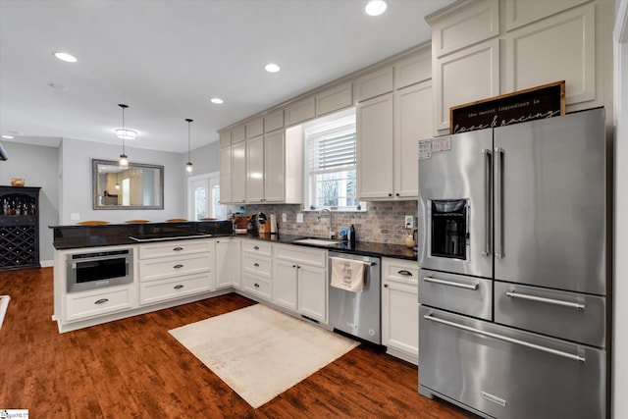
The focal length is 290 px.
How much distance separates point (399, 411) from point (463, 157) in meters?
1.66

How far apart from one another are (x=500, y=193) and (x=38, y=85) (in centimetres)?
484

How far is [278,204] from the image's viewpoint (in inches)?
179

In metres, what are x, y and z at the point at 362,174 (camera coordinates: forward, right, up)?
(2.97, 0.50, 0.36)

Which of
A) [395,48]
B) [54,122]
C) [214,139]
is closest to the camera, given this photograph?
[395,48]

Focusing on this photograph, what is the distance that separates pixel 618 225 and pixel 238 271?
392 centimetres

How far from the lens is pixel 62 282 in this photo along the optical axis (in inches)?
119

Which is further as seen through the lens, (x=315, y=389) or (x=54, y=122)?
(x=54, y=122)

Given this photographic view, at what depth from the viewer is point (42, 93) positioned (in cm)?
362

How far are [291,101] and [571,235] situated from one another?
3.21 metres

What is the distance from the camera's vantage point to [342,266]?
2.73m

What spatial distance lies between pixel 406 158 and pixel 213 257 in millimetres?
3007

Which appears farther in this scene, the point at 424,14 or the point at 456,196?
the point at 424,14

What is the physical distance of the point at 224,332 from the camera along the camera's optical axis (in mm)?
2988

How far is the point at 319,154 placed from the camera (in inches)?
156

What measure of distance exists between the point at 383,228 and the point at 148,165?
20.3 feet

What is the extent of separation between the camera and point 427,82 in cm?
250

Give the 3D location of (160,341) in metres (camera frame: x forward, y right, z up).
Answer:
(2.81, -1.50, -1.29)

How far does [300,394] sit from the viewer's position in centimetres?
201

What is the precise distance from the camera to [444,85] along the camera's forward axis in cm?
214

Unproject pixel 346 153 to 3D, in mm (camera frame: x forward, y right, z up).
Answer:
(3631, 414, 705)

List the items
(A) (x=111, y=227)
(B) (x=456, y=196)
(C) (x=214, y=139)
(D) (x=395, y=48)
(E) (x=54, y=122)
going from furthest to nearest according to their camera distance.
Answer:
1. (C) (x=214, y=139)
2. (E) (x=54, y=122)
3. (A) (x=111, y=227)
4. (D) (x=395, y=48)
5. (B) (x=456, y=196)

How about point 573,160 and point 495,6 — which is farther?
point 495,6
